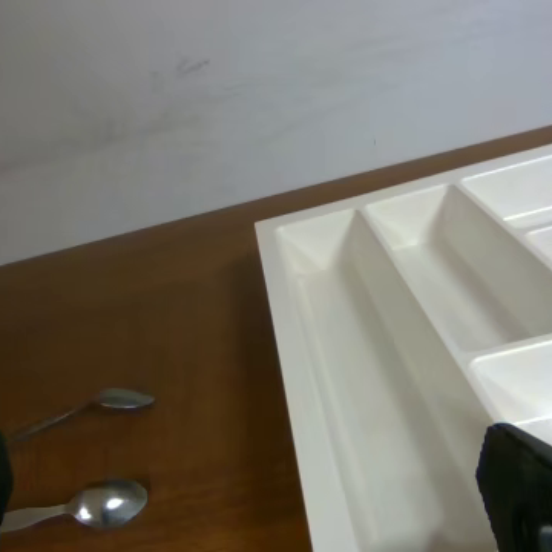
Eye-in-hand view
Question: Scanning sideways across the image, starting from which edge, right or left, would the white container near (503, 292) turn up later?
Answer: left

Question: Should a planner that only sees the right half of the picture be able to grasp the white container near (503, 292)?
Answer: yes

